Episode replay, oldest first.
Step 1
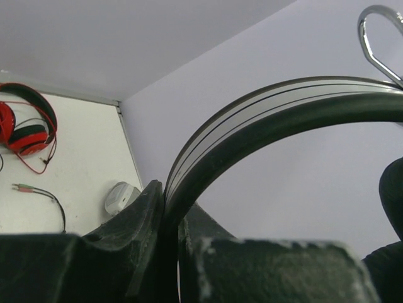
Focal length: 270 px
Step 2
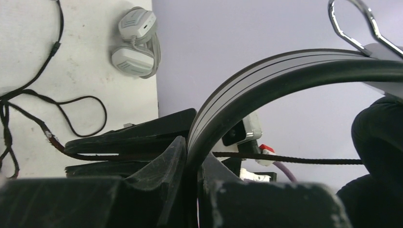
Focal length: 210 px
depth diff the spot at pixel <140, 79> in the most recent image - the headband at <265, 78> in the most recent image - 58.6 centimetres.
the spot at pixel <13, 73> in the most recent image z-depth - 32.4 centimetres.
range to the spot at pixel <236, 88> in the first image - 91.4 centimetres.
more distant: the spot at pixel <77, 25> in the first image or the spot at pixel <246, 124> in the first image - The spot at pixel <77, 25> in the first image.
